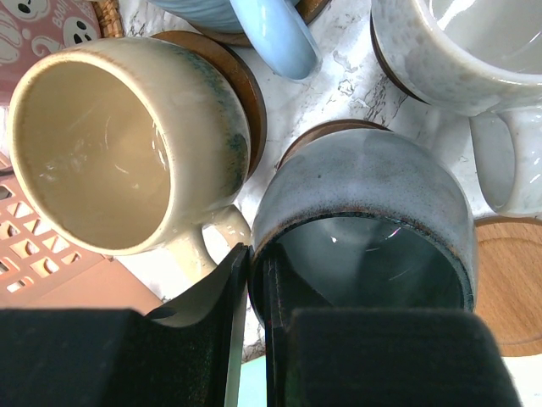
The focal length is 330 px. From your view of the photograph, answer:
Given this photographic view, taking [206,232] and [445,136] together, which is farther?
[206,232]

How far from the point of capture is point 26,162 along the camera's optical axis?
0.149 meters

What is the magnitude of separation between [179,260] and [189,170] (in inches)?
1.80

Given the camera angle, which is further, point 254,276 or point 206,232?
point 206,232

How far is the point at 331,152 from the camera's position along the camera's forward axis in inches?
4.73

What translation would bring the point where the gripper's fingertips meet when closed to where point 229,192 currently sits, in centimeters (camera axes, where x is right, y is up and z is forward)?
(-1.5, 2.6, 1.2)

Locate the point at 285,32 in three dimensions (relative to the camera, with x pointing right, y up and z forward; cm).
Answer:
(0.4, 6.0, 11.2)

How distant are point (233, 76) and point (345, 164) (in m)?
0.112

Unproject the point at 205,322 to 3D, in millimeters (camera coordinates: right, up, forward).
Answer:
(-13, -22, 63)

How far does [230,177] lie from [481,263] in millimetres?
150

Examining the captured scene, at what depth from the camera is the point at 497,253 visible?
183mm

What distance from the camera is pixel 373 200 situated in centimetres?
10.0

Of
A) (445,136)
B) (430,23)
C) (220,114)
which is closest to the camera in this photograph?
(430,23)

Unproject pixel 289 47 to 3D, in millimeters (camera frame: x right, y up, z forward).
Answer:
(5, 56, 116)

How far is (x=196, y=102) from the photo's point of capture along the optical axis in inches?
5.30

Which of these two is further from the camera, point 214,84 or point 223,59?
point 223,59

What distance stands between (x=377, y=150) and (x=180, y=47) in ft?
0.335

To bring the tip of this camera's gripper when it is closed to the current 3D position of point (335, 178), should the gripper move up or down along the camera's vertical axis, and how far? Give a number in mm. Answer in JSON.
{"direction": "up", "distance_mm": 28}

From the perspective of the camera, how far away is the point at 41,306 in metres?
0.222

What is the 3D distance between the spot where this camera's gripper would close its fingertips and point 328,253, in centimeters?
4.3

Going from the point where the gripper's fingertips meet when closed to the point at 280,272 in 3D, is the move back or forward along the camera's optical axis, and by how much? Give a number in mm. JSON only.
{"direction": "back", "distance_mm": 46}

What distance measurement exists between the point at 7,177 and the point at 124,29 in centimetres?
11.9

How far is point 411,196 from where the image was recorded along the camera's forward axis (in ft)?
0.333

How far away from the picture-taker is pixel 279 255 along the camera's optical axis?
0.394 ft

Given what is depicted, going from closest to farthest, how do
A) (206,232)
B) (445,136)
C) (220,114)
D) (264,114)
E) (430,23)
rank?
(430,23) < (220,114) < (445,136) < (264,114) < (206,232)

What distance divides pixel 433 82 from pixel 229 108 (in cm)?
8.5

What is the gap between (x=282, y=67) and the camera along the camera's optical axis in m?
0.123
